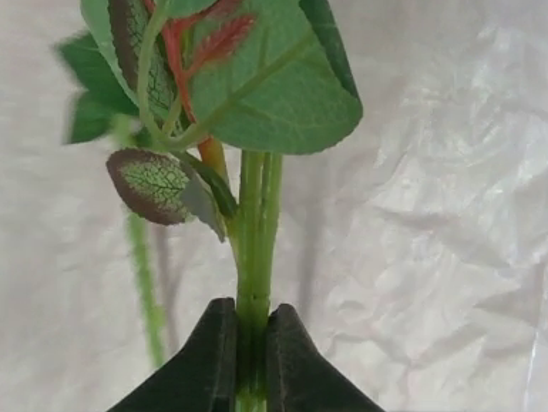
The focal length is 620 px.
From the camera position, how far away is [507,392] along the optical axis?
0.214m

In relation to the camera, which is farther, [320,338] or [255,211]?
[320,338]

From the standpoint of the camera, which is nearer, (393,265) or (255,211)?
(255,211)

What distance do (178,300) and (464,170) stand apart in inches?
4.35

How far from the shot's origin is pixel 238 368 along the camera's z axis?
0.098 metres

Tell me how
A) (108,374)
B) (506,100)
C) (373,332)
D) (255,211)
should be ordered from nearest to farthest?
(255,211) → (506,100) → (373,332) → (108,374)

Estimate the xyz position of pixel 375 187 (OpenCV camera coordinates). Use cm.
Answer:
(3.3, -0.6, 20.5)

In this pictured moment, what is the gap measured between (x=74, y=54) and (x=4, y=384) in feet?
0.491

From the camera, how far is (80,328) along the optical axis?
0.237 m

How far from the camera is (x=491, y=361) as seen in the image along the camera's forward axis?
0.697 feet

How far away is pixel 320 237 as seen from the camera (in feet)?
0.696

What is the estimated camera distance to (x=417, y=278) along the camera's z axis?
0.210 m

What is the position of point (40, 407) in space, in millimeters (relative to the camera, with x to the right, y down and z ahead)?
(-97, 84, 249)

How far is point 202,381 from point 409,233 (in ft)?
0.422

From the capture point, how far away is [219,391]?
8.8cm

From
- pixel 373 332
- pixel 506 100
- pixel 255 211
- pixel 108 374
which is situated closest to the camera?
pixel 255 211

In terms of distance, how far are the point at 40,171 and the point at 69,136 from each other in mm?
17

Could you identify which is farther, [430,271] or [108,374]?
[108,374]

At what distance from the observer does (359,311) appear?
8.54 inches

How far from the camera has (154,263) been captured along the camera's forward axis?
0.737 feet

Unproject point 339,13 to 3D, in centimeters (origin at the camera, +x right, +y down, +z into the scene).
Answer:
(2.0, -5.9, 19.3)

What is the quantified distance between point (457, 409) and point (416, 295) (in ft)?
0.153

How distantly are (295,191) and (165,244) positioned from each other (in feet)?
0.169
